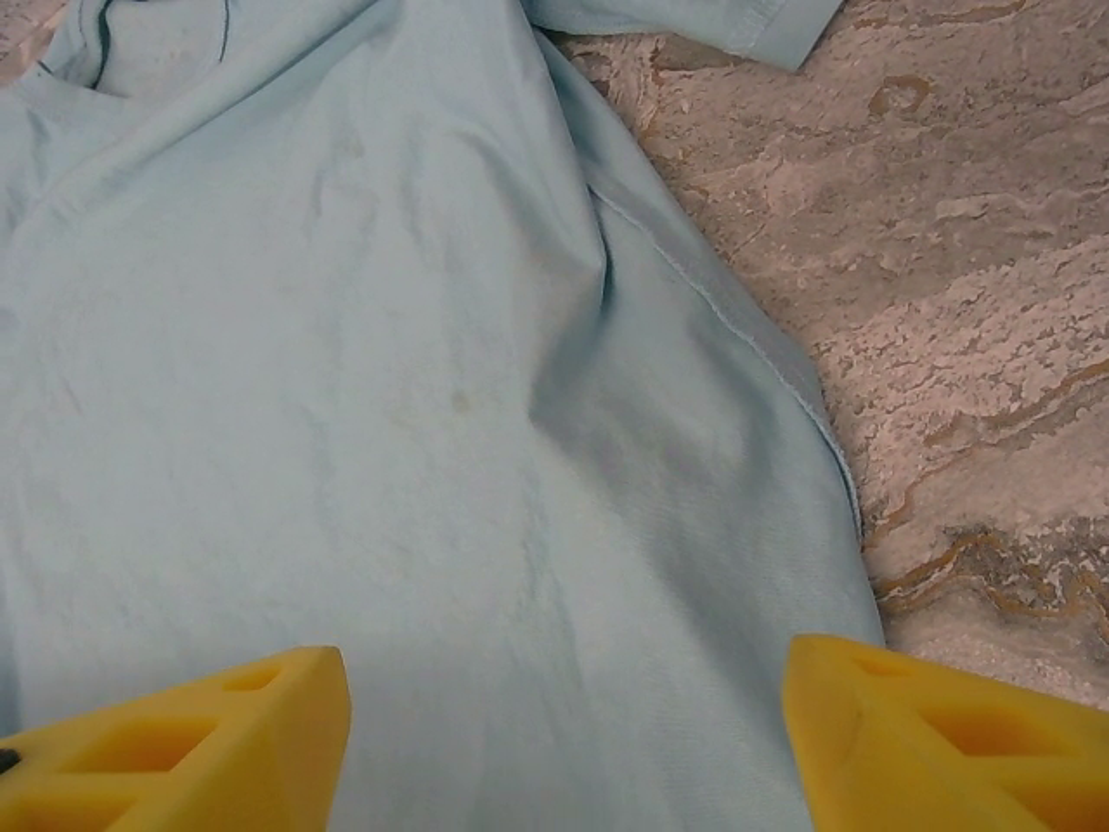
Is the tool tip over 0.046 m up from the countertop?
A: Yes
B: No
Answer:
A
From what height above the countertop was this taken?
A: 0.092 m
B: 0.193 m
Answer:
B
